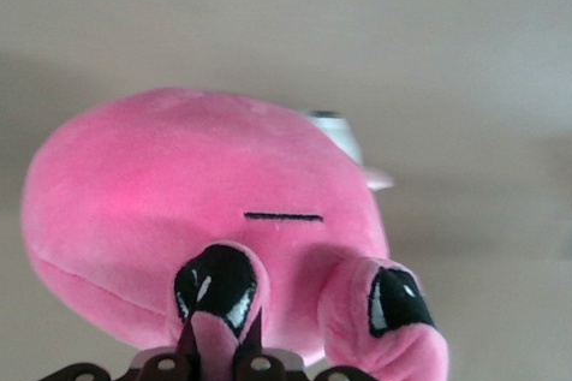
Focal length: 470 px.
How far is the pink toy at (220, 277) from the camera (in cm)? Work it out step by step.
True size ≈ 12.3 cm
Edges: (108, 331), (374, 204)
Size in the image = √((374 - 108)² + (331 - 204)²) = 295 px
Distance from the camera = focal length × true size / size in the image = 470 × 12.3 / 295 = 19.6 cm
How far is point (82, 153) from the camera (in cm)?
19.9
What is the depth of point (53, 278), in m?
0.189
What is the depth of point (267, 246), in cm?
17.9
